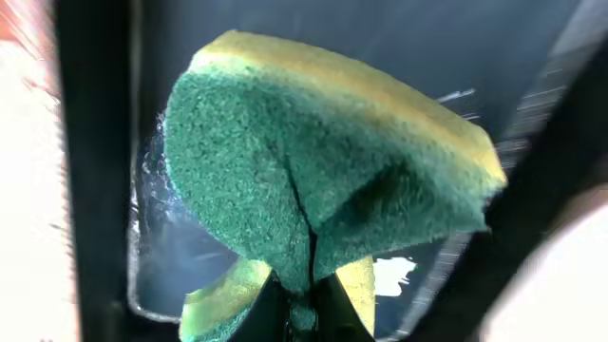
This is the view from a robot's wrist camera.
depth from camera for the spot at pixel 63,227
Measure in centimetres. 14.9
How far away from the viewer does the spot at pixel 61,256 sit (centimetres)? 15.8
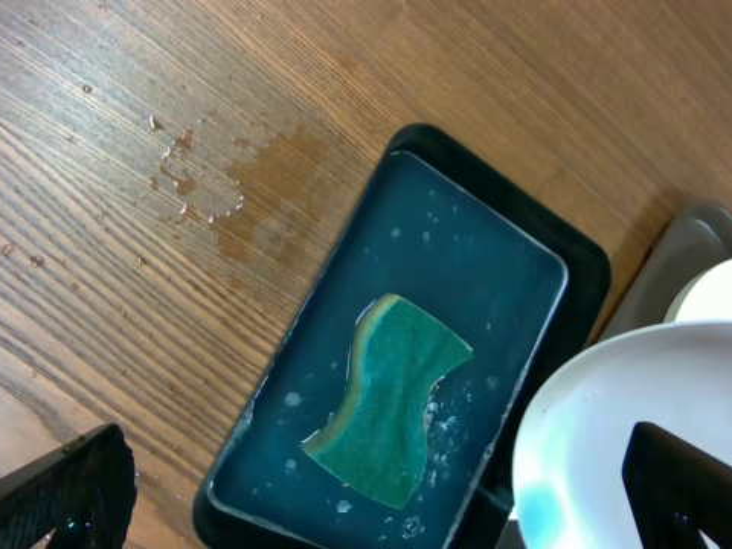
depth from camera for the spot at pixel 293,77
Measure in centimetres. 31.4
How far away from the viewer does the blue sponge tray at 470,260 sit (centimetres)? 34.5
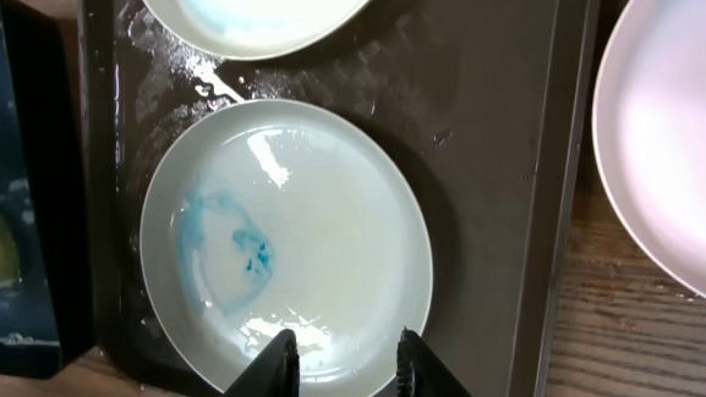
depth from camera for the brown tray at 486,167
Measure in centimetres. 20.6
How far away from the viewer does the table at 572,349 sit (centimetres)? 20.3
